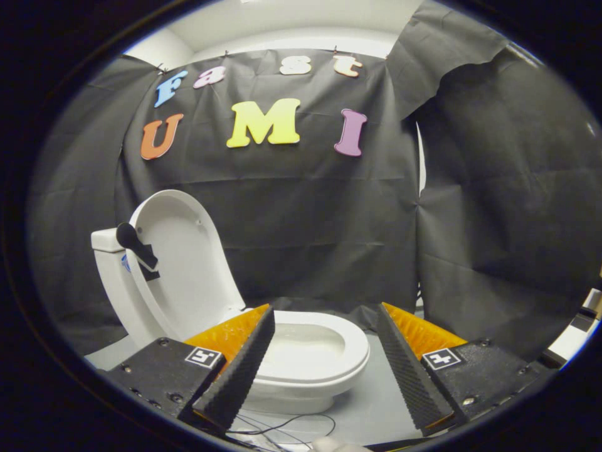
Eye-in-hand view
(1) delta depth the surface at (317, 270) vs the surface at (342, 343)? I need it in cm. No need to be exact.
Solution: 70
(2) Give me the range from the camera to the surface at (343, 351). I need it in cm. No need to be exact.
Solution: 40
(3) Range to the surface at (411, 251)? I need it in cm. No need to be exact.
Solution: 92
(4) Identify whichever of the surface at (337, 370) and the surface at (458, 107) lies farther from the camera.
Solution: surface at (458, 107)
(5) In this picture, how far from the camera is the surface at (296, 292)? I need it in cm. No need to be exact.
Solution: 116
